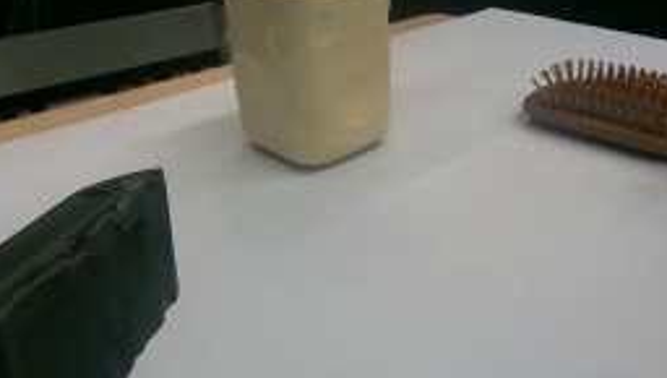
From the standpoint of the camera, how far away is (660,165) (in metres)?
0.346

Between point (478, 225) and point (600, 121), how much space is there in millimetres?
142

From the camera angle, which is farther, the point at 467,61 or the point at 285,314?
the point at 467,61

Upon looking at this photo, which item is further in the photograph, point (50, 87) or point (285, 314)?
point (50, 87)

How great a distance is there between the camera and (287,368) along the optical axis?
0.222 meters

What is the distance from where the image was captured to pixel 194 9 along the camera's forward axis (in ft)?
5.949

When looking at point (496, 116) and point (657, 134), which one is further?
point (496, 116)

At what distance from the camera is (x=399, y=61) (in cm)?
55.9

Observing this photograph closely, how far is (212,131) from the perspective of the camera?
42.3 centimetres

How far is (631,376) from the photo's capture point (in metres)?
0.205

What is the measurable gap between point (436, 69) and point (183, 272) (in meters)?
0.343

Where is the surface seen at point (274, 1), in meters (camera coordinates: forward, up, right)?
(0.311, 0.103, -0.031)

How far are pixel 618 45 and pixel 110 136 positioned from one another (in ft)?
1.671

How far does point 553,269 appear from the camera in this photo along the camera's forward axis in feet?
0.859

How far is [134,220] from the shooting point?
0.280 feet

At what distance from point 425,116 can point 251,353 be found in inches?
10.18

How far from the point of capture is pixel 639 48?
56.7 centimetres

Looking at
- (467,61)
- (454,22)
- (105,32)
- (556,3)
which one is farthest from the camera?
(105,32)

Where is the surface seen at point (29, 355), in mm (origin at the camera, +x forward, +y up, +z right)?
(65, -18, -32)

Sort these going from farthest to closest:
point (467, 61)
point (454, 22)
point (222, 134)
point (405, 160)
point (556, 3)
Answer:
point (556, 3) > point (454, 22) > point (467, 61) > point (222, 134) > point (405, 160)

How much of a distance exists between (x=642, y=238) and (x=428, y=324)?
131 millimetres

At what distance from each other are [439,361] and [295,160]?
0.175m

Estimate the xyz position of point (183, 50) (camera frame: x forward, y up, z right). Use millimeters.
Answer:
(1876, 446, -476)
